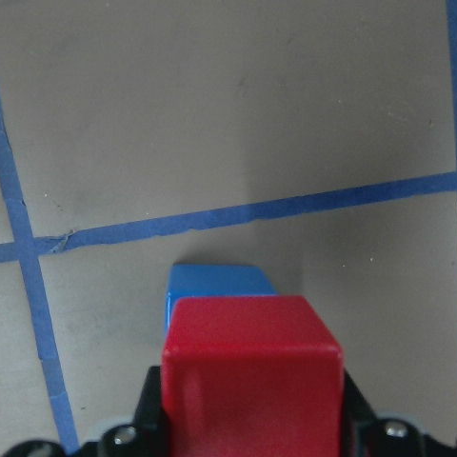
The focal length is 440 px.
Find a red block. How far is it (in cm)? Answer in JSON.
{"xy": [253, 364], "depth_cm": 11.9}
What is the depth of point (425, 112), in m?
0.23
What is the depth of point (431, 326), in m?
0.25
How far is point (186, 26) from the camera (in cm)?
21.8
